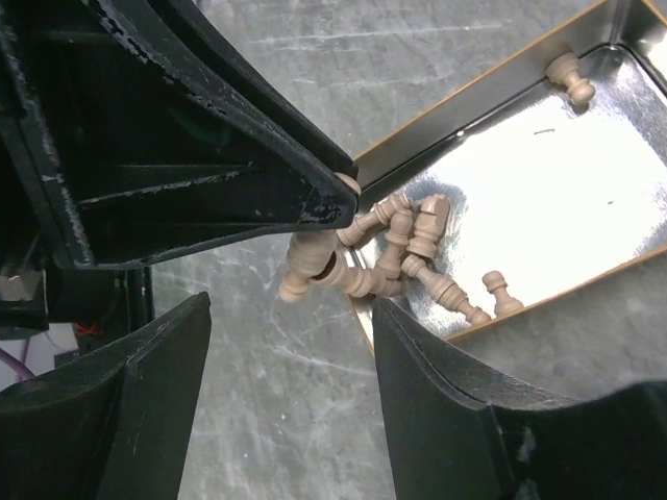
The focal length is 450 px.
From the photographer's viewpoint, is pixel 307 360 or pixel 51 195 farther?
pixel 307 360

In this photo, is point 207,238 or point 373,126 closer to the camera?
point 207,238

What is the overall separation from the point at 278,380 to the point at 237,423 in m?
0.05

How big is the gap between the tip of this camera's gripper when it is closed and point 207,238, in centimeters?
3.5

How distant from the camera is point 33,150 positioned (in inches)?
3.67

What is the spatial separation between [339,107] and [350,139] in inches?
1.06

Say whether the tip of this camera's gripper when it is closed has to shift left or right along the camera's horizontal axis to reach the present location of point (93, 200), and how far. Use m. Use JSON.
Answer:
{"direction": "left", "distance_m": 0.046}

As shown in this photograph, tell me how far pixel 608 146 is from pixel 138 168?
0.24 metres

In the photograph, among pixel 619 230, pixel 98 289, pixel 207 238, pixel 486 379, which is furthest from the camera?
pixel 98 289

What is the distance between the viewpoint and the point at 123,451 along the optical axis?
3.00 inches

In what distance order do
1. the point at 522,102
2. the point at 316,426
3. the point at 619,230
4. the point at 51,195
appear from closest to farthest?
the point at 51,195
the point at 619,230
the point at 522,102
the point at 316,426

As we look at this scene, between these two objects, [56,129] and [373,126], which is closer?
[56,129]

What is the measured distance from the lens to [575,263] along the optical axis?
25.3 cm

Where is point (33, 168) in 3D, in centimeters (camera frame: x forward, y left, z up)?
(9.6, 6.7, 1.8)

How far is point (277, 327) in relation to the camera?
32.9 cm

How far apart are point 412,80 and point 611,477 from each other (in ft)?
0.99

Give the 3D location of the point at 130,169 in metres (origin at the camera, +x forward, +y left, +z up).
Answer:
(0.117, 0.054, 0.021)

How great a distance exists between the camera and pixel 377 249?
0.988 ft

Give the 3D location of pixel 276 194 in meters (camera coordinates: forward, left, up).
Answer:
(0.134, 0.017, 0.017)

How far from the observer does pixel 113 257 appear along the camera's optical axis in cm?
12.3

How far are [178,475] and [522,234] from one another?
8.78 inches

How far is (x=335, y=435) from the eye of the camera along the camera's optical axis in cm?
30.0

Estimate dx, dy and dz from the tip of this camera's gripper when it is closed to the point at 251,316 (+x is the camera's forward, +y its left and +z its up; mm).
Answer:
(192, 48, -32)

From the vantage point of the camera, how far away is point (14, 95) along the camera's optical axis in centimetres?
8.5

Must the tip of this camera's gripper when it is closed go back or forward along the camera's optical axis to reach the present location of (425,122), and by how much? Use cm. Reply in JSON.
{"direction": "forward", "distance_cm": 10.8}

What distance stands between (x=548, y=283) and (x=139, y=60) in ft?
0.77

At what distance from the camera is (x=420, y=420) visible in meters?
0.08
